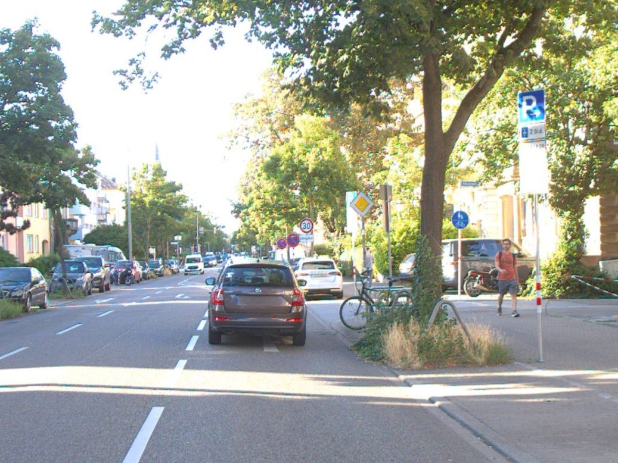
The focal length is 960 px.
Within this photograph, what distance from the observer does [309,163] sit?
3792 centimetres

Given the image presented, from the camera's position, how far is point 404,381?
1211cm

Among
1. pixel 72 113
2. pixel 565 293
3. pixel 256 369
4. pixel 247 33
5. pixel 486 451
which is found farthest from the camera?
pixel 565 293

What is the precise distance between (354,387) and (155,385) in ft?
7.80

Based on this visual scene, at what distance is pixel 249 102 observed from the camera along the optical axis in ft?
208

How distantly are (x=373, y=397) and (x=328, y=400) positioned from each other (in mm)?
562

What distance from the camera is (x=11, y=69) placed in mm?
27769

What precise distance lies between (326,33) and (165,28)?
3.19 m

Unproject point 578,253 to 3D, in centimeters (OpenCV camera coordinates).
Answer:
(897, 70, 3242)

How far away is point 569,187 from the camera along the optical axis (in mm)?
31898

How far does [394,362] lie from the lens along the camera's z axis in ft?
45.5

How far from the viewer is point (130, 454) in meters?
7.32

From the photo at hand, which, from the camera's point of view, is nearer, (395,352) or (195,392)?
(195,392)

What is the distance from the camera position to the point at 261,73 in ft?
212

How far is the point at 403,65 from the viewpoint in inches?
596

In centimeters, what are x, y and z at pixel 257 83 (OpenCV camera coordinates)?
(-348, -948, 6455)

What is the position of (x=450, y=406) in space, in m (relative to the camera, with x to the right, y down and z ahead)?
(1.45, 1.72, 9.91)

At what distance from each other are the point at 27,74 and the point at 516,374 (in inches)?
789

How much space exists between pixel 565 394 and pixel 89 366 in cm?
639

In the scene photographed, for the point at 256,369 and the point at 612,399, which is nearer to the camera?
the point at 612,399

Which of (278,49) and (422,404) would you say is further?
(278,49)

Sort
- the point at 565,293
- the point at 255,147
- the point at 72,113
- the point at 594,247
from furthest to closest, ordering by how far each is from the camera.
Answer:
the point at 255,147, the point at 594,247, the point at 565,293, the point at 72,113

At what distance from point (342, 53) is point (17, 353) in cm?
705
